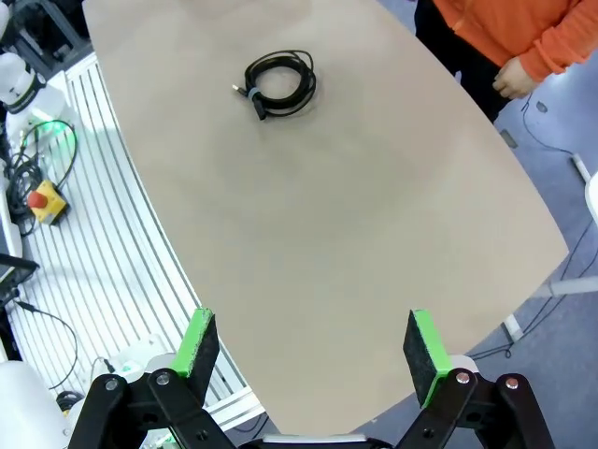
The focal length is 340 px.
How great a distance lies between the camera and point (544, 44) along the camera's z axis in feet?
1.665

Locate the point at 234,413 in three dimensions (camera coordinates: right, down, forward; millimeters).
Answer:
(-129, 357, 588)

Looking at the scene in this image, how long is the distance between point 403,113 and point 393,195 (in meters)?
0.156

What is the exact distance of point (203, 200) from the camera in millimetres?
524

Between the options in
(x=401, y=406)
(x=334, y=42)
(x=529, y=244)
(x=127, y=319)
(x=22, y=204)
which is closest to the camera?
(x=529, y=244)

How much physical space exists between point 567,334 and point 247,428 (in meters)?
1.615

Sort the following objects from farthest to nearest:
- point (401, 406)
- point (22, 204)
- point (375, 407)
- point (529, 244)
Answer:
point (401, 406)
point (22, 204)
point (529, 244)
point (375, 407)

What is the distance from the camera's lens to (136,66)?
588 mm

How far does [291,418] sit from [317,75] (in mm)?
574

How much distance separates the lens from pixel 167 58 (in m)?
0.588

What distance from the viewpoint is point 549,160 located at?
1.489m

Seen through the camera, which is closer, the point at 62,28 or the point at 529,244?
the point at 529,244

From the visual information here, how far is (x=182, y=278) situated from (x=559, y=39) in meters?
0.935

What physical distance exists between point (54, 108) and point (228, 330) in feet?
2.526

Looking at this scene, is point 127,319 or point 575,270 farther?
point 575,270

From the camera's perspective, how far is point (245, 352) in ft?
1.559

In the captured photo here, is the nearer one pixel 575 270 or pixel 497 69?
pixel 497 69

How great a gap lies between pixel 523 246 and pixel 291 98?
1.553 ft

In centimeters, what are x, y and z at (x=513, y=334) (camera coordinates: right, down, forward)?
(97.4, 47.3, 128.8)

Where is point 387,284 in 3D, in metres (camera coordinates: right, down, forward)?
(0.129, 0.080, 0.492)

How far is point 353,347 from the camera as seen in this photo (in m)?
0.474

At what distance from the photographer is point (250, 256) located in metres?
0.504

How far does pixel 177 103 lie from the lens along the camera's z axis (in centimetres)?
56.4
